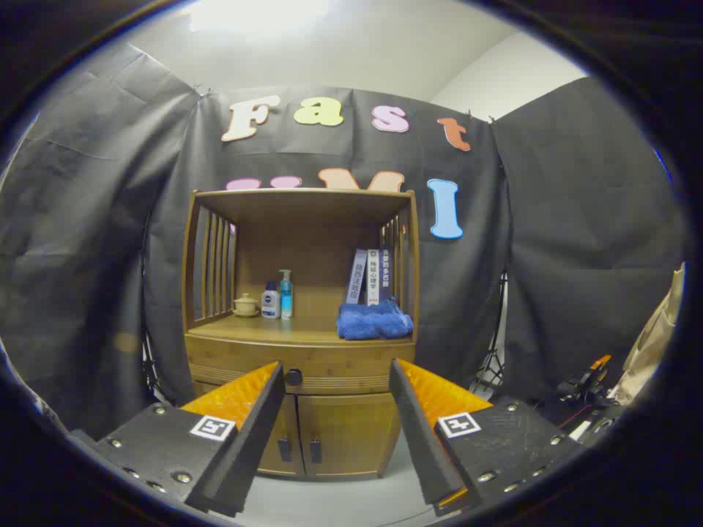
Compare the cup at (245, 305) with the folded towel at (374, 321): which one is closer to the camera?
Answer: The folded towel.
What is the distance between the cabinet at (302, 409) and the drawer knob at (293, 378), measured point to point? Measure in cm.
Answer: 13.1 centimeters.
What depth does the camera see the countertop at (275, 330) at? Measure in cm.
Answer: 58.5 centimeters.
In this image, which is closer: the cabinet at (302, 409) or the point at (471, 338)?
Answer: The cabinet at (302, 409).
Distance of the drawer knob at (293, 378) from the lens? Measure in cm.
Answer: 43.3 centimeters.
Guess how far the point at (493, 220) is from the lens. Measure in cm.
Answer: 105.3 centimeters.
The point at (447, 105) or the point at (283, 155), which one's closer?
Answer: The point at (283, 155).
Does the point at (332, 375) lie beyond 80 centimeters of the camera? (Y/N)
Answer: N.
